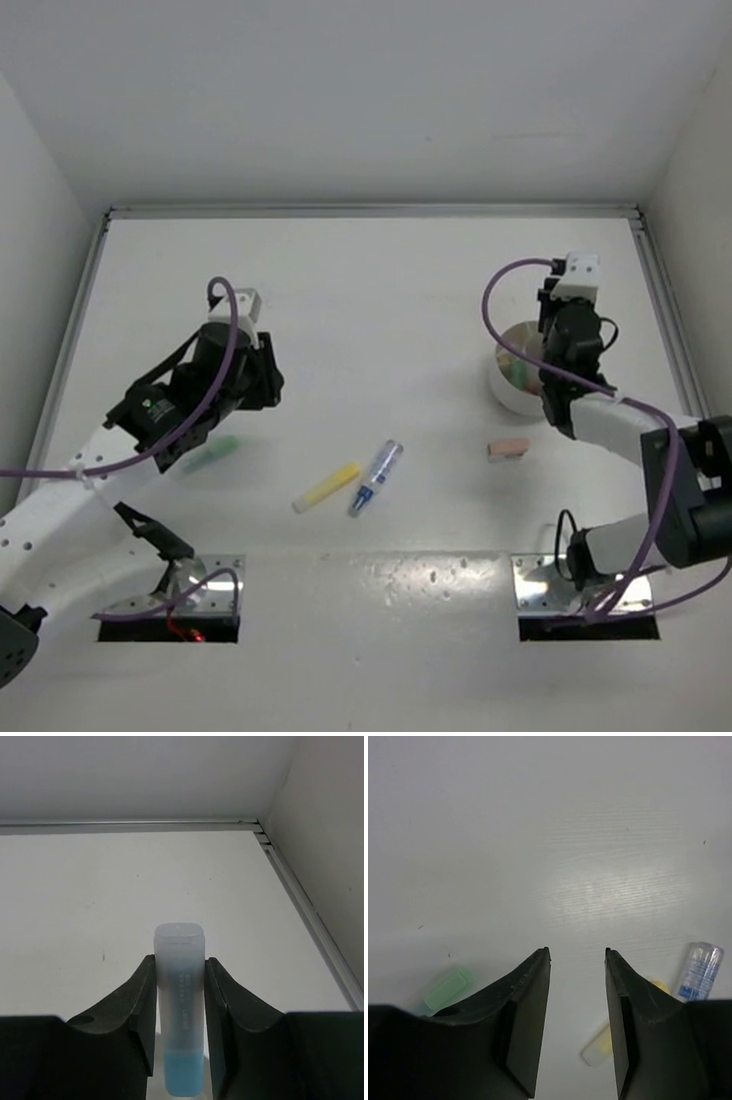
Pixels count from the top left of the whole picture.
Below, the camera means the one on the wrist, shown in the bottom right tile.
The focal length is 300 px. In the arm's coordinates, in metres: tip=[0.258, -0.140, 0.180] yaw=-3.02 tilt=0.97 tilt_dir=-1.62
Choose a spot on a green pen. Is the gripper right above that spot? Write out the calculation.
Green pen: pixel (448, 989)
Where the gripper would land: (545, 949)
Offset right in the picture ≈ -0.095 m
Offset up in the picture ≈ -0.038 m
Picture right, in the arm's axes = (cos(yaw), sin(yaw)) = (cos(-3.02), sin(-3.02)) = (-0.993, -0.121)
Picture up, in the arm's axes = (-sin(yaw), cos(yaw)) = (0.121, -0.993)
Move = offset right · picture right + offset up · picture up = -0.095 · (-0.993, -0.121) + (-0.038) · (0.121, -0.993) = (0.090, 0.049) m
Target = tip + move = (0.258, -0.140) + (0.090, 0.049) = (0.348, -0.091) m
Distance to move = √(0.090² + 0.049²) = 0.102 m
Lined up (within 0.02 m)? 0.102 ≥ 0.02, so no
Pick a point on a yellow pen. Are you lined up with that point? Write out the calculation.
Yellow pen: pixel (599, 1047)
Where the gripper would land: (545, 949)
Offset right in the picture ≈ 0.058 m
Offset up in the picture ≈ -0.110 m
Picture right, in the arm's axes = (cos(yaw), sin(yaw)) = (cos(-3.02), sin(-3.02)) = (-0.993, -0.121)
Picture up, in the arm's axes = (-sin(yaw), cos(yaw)) = (0.121, -0.993)
Move = offset right · picture right + offset up · picture up = 0.058 · (-0.993, -0.121) + (-0.110) · (0.121, -0.993) = (-0.071, 0.102) m
Target = tip + move = (0.258, -0.140) + (-0.071, 0.102) = (0.187, -0.038) m
Distance to move = √((-0.071)² + 0.102²) = 0.124 m
Lined up (within 0.02 m)? 0.124 ≥ 0.02, so no
